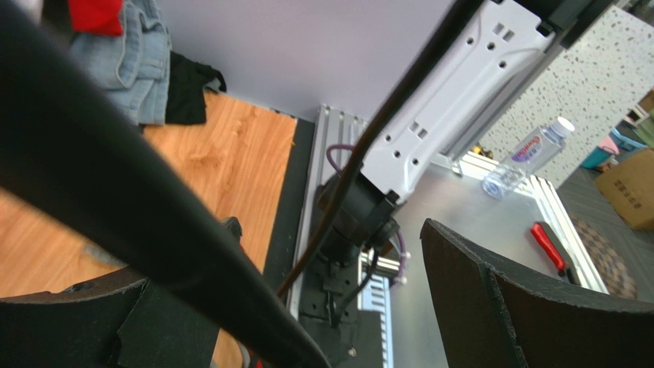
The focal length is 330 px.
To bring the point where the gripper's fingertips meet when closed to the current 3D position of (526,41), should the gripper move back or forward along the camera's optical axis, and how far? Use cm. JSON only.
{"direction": "forward", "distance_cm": 11.8}

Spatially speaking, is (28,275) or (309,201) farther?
(309,201)

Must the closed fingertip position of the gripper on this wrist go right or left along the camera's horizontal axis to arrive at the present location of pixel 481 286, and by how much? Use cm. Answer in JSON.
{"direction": "right", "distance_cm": 4.2}

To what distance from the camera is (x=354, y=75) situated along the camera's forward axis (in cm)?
61.2

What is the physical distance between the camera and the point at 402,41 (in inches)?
22.18

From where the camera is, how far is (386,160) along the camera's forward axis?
318 mm

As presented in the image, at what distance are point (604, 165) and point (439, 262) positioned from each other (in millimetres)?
3577

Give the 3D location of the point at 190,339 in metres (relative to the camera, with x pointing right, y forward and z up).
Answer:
(-0.042, 0.098, -0.045)

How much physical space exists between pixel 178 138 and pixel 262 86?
207 mm

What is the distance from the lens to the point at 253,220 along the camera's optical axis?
0.435 m

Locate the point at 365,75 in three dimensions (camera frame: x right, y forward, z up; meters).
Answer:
(0.062, 0.612, 0.207)

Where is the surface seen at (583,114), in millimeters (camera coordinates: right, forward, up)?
(1528, 1988, 442)

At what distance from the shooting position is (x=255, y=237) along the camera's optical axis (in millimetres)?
420

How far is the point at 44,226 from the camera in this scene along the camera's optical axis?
0.338 meters

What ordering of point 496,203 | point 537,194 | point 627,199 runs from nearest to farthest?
point 496,203 → point 537,194 → point 627,199

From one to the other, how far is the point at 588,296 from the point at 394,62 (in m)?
0.581

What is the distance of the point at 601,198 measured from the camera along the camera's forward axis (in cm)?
259.6

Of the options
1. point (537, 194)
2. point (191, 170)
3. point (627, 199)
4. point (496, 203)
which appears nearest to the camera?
point (191, 170)

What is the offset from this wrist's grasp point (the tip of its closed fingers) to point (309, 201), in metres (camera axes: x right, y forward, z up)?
(-0.032, 0.340, -0.002)

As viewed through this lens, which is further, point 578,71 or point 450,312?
point 578,71

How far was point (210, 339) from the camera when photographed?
11.4 centimetres

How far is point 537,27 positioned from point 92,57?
0.510 metres

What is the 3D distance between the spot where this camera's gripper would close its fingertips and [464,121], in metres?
0.205

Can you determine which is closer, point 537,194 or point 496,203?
point 496,203

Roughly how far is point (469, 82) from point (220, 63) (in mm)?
450

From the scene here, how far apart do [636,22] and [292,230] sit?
2.241 m

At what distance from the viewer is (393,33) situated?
55.4 cm
